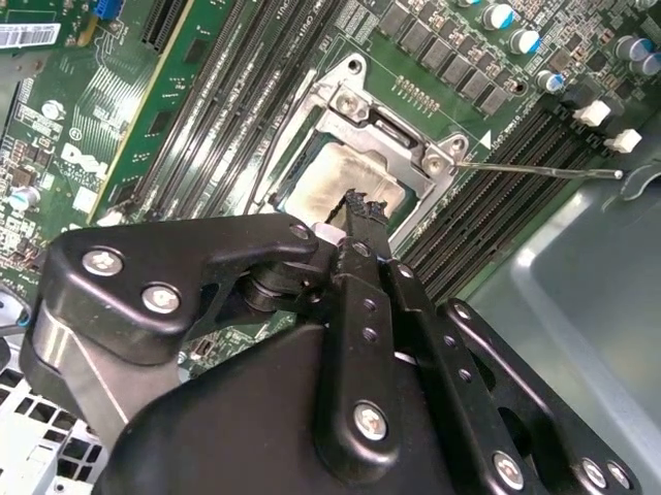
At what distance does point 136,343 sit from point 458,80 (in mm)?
148

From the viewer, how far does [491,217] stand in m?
0.195

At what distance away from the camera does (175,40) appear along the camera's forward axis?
12.6cm

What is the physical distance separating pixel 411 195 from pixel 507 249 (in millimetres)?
61

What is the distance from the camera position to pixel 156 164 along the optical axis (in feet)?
0.569

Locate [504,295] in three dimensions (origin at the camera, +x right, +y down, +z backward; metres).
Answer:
(0.087, 0.025, -0.201)

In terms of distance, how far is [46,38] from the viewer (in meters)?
0.125

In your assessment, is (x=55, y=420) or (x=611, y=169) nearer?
(x=611, y=169)

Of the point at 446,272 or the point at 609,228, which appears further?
the point at 446,272

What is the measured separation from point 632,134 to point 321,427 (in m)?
0.172

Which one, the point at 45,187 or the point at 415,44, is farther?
the point at 45,187

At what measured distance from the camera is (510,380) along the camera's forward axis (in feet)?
0.332

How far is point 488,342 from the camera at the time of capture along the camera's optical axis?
0.358 ft

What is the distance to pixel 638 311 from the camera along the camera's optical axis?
0.145 meters

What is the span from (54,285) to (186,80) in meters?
0.110

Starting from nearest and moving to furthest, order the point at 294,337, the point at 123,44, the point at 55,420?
1. the point at 294,337
2. the point at 123,44
3. the point at 55,420

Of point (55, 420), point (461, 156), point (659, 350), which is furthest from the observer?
point (55, 420)

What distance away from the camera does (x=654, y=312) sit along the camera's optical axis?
0.141 m

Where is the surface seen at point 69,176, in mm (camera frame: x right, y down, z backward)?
(-115, -31, -181)

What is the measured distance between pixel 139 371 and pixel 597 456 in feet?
0.301

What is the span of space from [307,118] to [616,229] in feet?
0.450

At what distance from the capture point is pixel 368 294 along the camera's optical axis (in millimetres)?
97

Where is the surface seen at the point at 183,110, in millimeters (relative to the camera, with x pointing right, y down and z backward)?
(-58, -54, -164)
